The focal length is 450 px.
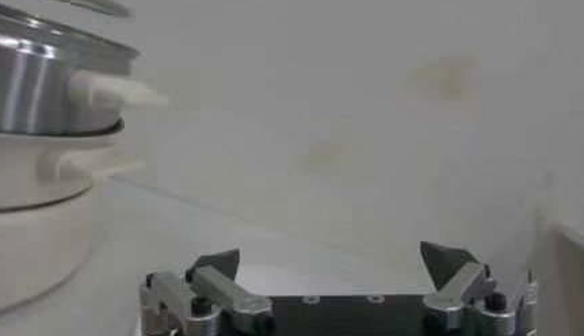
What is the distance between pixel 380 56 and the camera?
68.3 cm

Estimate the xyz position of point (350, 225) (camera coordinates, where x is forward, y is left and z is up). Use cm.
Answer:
(73.1, -9.5, -9.3)

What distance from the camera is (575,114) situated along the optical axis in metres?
0.678

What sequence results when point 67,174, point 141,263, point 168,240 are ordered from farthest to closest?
point 168,240 > point 141,263 > point 67,174

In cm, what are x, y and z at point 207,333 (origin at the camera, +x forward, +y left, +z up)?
(14.8, 2.7, -5.3)

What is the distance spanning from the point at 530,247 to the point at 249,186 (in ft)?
1.533

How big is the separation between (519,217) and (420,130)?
21.6 cm

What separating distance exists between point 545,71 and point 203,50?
0.531m

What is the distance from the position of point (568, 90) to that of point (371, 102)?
12.11 inches

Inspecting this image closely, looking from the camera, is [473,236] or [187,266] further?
[473,236]

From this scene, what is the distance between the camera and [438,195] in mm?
713

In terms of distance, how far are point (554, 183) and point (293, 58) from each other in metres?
0.462

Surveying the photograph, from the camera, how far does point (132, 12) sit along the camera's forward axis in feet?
2.271

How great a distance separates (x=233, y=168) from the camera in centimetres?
72.6

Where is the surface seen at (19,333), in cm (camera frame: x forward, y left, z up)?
(34.7, 20.2, -12.3)

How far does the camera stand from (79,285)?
0.428 m

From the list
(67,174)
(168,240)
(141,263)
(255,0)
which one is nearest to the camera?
(67,174)

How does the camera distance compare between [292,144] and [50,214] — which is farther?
[292,144]

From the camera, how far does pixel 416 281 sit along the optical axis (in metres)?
0.698

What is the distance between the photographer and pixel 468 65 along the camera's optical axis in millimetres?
677

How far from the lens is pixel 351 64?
27.07 inches

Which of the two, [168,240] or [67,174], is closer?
[67,174]

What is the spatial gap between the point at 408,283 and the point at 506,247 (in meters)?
0.183
